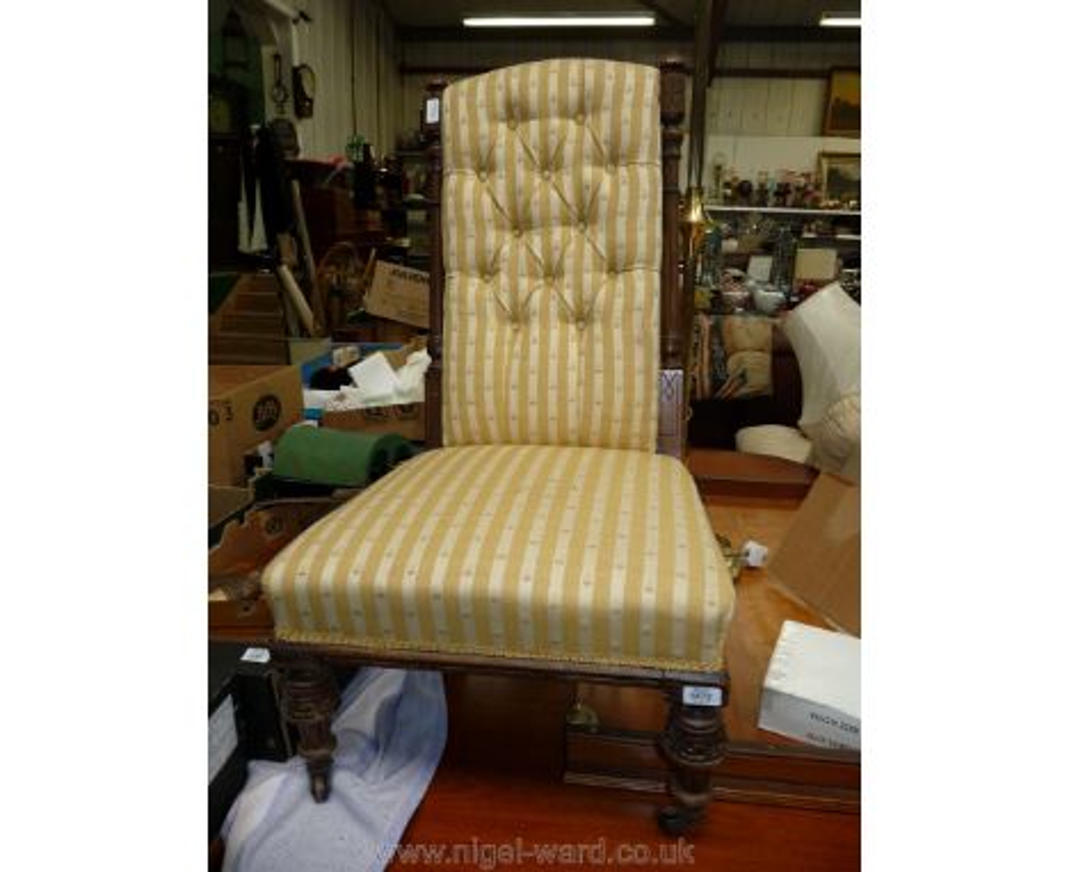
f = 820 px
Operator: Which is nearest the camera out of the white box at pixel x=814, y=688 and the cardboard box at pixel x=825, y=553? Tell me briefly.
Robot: The white box, by the look of it.
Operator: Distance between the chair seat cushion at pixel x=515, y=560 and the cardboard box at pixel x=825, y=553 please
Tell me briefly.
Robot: Just about 0.737 metres.
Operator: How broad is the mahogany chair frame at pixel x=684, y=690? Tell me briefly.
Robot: About 0.514 metres across.
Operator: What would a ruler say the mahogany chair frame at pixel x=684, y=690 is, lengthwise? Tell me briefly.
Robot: Approximately 0.827 metres.
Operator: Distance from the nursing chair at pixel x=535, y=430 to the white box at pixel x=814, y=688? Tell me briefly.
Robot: I'd say 0.469 metres.
